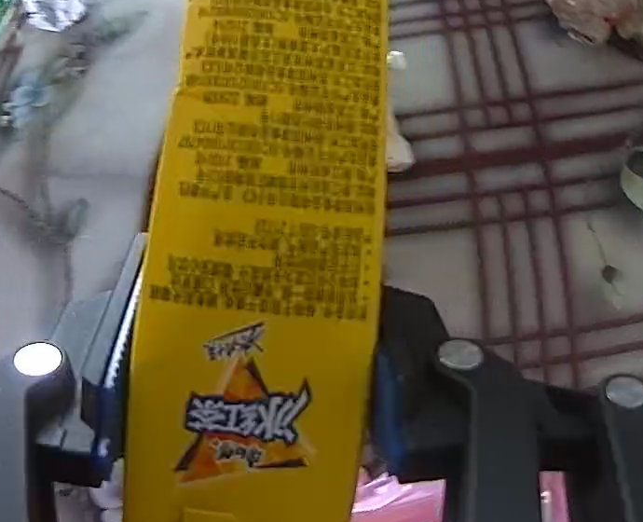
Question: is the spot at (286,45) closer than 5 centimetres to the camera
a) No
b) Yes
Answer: a)

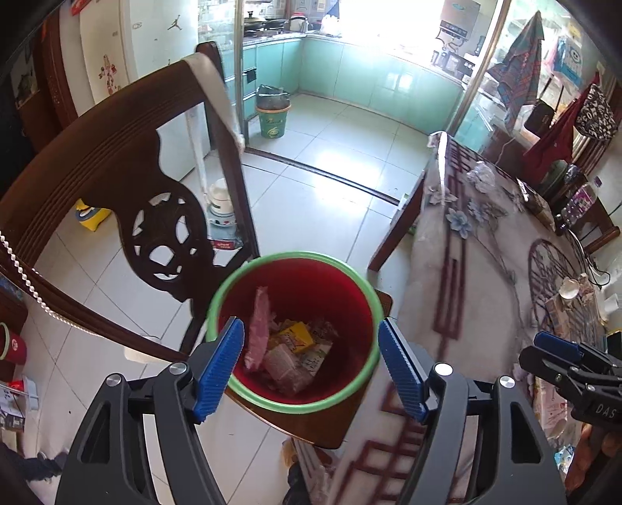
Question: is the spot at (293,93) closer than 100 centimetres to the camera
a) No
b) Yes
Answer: a)

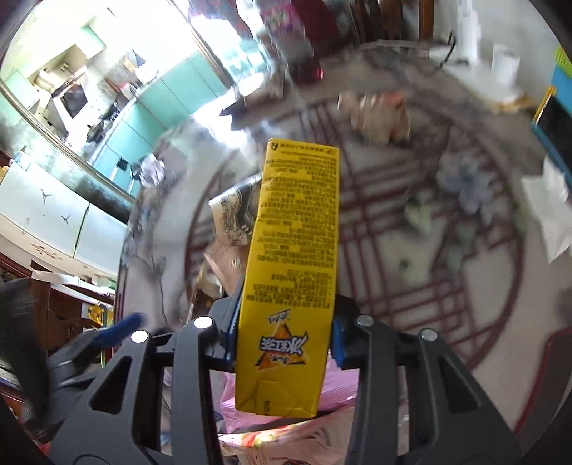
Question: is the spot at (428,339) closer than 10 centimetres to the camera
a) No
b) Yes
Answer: b)

